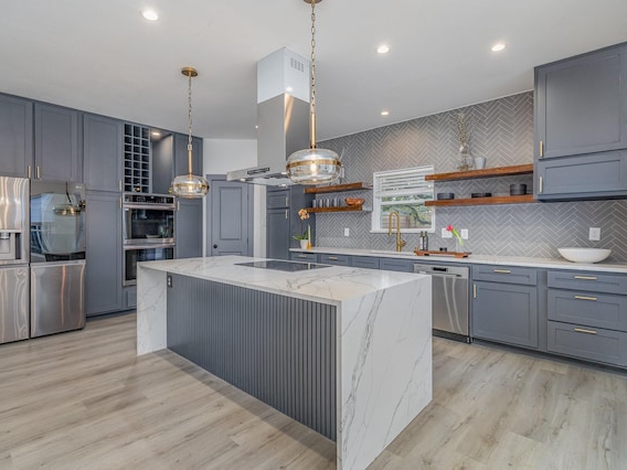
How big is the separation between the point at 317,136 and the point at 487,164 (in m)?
2.47

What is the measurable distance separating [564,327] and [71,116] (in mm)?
5794

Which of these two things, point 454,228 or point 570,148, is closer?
point 570,148

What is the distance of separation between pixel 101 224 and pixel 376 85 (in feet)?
12.7

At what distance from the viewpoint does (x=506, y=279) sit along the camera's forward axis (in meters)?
3.37

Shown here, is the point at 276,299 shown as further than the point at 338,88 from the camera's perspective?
No

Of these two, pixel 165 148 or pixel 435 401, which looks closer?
pixel 435 401

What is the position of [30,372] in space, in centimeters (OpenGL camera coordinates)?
(-242, -117, -286)

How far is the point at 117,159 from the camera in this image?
15.1ft

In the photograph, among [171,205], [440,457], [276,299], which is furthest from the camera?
[171,205]

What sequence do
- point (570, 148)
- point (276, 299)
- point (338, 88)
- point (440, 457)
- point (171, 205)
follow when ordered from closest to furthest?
point (440, 457) < point (276, 299) < point (570, 148) < point (338, 88) < point (171, 205)

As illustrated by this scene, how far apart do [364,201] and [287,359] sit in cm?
326

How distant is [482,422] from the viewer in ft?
7.20

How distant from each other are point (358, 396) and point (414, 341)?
67cm

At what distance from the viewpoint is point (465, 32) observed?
2.63 m

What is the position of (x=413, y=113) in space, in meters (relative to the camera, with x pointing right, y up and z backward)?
(1.27, 1.56, -4.42)

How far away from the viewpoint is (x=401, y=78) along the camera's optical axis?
341 cm

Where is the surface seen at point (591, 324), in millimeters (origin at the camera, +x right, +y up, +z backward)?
(2323, -755, -2945)

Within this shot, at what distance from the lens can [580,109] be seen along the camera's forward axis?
10.0 feet

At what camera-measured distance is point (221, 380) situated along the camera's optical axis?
276 cm

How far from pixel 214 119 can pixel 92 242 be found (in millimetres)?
2298

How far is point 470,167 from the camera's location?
4.06 metres

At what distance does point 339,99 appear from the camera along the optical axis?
3966mm
